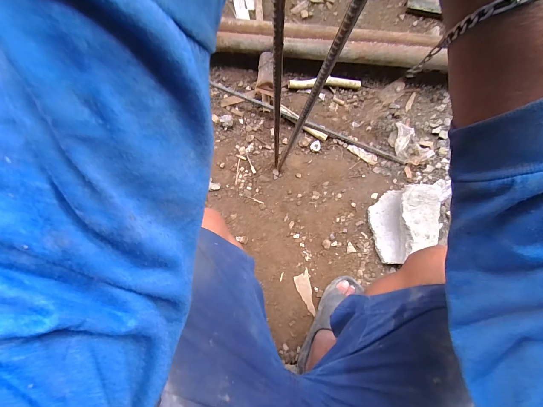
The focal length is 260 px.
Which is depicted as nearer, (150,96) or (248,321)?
(150,96)

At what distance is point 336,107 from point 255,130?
25.7 cm

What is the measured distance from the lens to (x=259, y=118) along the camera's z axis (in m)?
0.778

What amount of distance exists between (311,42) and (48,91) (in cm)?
79.7

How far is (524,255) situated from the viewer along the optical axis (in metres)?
0.154

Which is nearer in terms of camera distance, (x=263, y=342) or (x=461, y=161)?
(x=461, y=161)

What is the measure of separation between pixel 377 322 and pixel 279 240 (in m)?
0.413

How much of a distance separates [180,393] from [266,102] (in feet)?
2.323

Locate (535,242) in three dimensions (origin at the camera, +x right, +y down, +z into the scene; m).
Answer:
(0.148, 0.022, 0.147)

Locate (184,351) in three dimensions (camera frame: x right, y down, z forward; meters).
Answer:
(-0.120, 0.205, 0.365)

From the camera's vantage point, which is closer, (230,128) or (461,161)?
(461,161)

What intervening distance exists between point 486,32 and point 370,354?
0.338m

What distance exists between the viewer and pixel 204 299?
0.381m

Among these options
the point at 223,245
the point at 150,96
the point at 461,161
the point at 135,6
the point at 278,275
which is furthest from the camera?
the point at 278,275

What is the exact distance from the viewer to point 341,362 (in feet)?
1.160

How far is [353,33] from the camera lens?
744 mm

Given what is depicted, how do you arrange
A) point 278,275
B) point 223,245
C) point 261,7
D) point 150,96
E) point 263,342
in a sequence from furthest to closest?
point 261,7
point 278,275
point 223,245
point 263,342
point 150,96

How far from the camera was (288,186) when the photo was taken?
0.742 meters

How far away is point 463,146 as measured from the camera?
0.162 meters

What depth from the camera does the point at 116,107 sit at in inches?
3.49

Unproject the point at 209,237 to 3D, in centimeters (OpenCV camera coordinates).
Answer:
(-10.4, 5.7, 43.7)

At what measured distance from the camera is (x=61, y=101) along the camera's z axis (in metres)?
0.080

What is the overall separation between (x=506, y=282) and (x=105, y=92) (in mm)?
235
